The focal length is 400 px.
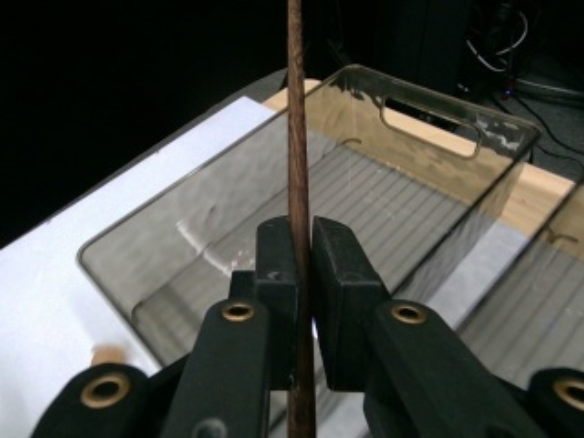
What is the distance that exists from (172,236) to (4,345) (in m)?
0.148

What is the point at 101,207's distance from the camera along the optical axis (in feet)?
1.175

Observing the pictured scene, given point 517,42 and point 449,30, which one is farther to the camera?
point 517,42

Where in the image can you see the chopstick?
[294, 117]

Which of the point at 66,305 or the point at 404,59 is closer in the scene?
the point at 66,305

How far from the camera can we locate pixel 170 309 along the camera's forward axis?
0.282 meters

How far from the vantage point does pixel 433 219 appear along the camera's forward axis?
1.031 feet

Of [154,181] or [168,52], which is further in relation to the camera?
[168,52]

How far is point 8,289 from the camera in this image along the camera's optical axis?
0.306 m

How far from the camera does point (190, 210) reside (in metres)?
0.282

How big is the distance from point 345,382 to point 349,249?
27mm

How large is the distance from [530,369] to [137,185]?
338 millimetres

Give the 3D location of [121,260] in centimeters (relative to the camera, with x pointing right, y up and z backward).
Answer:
(-11.3, -2.7, -25.5)

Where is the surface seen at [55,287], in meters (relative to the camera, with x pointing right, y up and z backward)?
(-0.190, -0.055, -0.303)

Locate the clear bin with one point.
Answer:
(440, 101)

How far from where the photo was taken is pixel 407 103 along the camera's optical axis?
1.032ft

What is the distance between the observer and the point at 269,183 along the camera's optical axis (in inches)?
13.10

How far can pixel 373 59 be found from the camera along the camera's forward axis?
1.319 m

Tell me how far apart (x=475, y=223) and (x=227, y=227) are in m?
0.177
